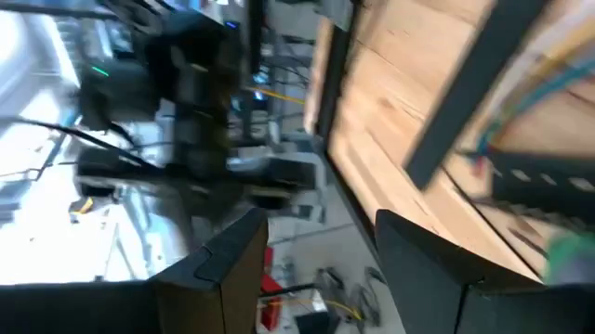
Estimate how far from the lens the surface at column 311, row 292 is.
roughly 3241 mm
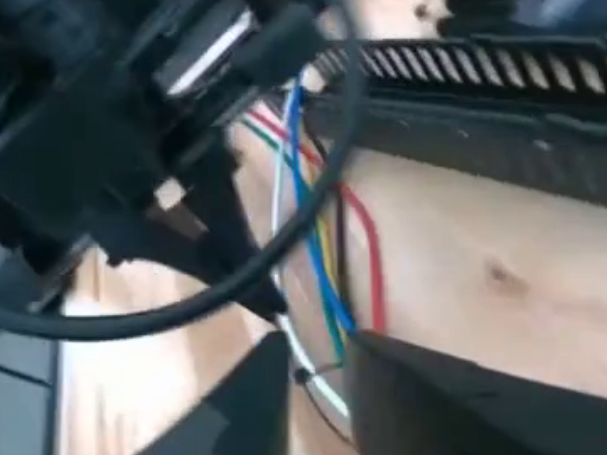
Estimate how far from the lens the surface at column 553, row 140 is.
roughly 225 mm
